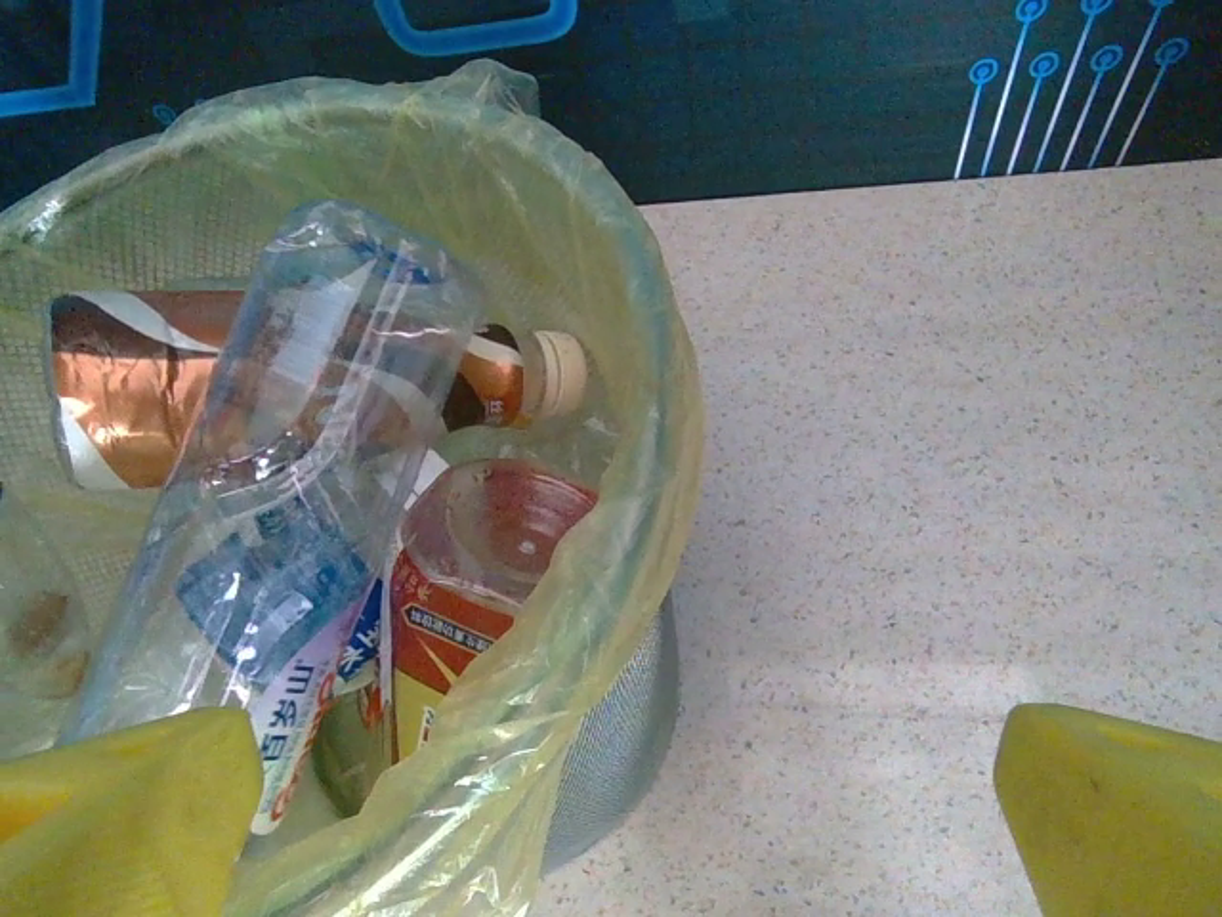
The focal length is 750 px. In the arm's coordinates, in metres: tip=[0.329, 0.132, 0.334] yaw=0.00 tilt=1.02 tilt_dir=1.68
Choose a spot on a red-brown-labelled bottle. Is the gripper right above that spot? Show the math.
Red-brown-labelled bottle: at (468, 574)
Going straight down, the gripper lands at: (735, 878)
Offset right in the image ≈ -0.053 m
Offset up in the image ≈ 0.059 m
Image right, in the arm's axes = (cos(yaw), sin(yaw)) = (cos(0.00), sin(0.00)) = (1.000, 0.000)
Image up, in the arm's axes = (-sin(yaw), cos(yaw)) = (0.000, 1.000)
Move = offset right × image right + offset up × image up = -0.053 × (1.000, 0.000) + 0.059 × (0.000, 1.000) = (-0.053, 0.059) m
Target = tip + move = (0.329, 0.132) + (-0.053, 0.059) = (0.276, 0.191) m
Distance to move = √((-0.053)² + 0.059²) = 0.079 m
Lined up (within 0.02 m)? 0.079 ≥ 0.02, so no
